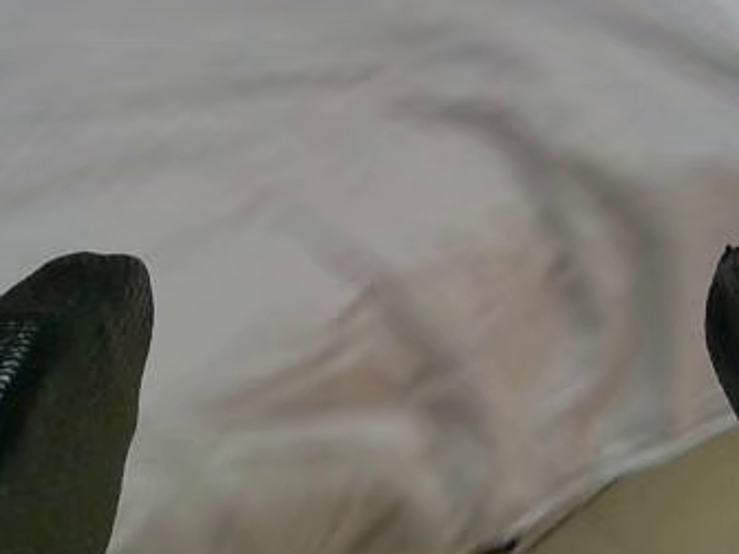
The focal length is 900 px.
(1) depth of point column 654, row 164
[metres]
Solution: 0.525 metres
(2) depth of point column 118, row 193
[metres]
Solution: 0.527 metres
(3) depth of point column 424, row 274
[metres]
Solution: 0.497 metres
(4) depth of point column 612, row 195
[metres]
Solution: 0.522 metres
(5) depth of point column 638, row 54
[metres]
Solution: 0.607 metres
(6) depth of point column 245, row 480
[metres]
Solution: 0.437 metres
